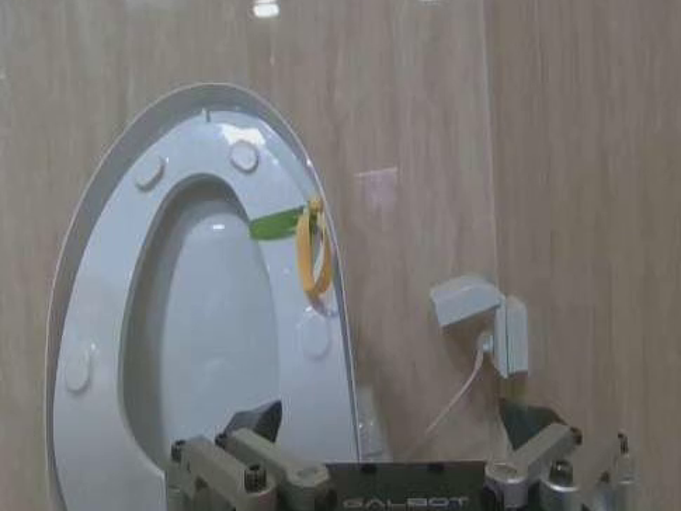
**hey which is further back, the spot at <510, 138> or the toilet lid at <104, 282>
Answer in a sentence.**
That's the spot at <510, 138>.

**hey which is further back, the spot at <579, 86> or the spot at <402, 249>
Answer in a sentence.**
That's the spot at <402, 249>.

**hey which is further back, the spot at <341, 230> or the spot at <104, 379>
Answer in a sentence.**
That's the spot at <341, 230>.

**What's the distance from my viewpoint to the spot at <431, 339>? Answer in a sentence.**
The camera is 921 mm from the spot at <431, 339>.

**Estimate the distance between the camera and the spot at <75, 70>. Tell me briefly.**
Depth: 930 mm.

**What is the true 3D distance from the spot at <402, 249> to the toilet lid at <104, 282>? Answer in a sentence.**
It comes to 530 mm.

